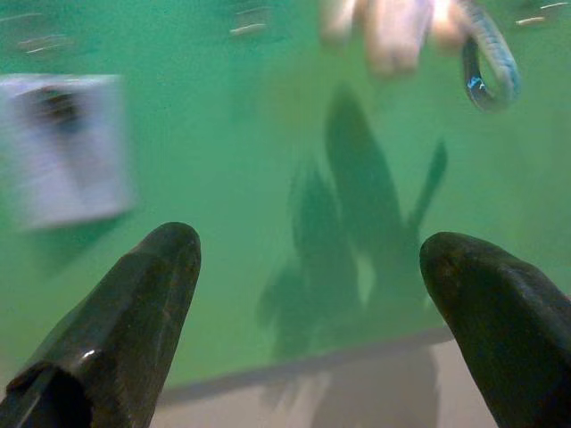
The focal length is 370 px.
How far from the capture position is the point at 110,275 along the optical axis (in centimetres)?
6.9

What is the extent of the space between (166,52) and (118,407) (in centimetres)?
21.6

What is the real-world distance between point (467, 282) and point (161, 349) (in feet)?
0.218

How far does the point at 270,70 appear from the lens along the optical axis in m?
0.242

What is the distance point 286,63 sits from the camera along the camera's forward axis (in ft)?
0.791

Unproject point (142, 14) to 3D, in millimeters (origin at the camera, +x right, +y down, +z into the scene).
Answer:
(-87, -118, 209)

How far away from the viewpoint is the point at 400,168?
310 mm

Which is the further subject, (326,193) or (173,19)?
(326,193)

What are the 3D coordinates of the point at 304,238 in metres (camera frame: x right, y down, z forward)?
(0.011, 0.019, 0.328)

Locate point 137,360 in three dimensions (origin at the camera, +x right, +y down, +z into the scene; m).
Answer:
(-0.027, 0.025, 0.064)

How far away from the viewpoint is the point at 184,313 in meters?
0.087

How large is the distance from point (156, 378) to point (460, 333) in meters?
0.066

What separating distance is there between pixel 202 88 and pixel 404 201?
0.199 meters

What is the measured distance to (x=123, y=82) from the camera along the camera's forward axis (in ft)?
0.735

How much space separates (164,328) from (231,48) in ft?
0.666

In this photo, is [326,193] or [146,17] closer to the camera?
[146,17]

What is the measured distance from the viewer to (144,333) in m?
0.066

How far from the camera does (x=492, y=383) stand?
72 mm

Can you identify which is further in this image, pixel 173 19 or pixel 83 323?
pixel 173 19

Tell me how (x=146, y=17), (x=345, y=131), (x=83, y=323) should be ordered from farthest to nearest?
1. (x=345, y=131)
2. (x=146, y=17)
3. (x=83, y=323)

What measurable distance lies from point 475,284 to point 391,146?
0.233 meters

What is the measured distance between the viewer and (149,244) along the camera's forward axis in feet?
0.266

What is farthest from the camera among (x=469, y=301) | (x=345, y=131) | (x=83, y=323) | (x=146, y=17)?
(x=345, y=131)
